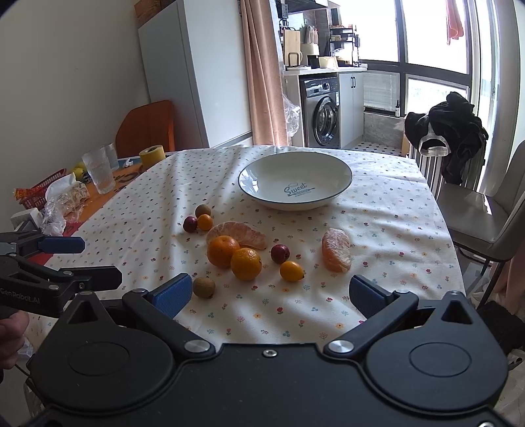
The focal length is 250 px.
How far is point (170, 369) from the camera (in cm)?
4.5
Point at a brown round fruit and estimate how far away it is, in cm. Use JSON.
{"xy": [203, 286], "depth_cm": 27.4}
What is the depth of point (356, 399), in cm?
3.8
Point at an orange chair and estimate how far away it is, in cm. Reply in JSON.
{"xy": [148, 126], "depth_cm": 120.7}
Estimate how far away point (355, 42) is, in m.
2.136
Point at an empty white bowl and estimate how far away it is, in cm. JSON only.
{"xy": [295, 171], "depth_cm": 50.2}
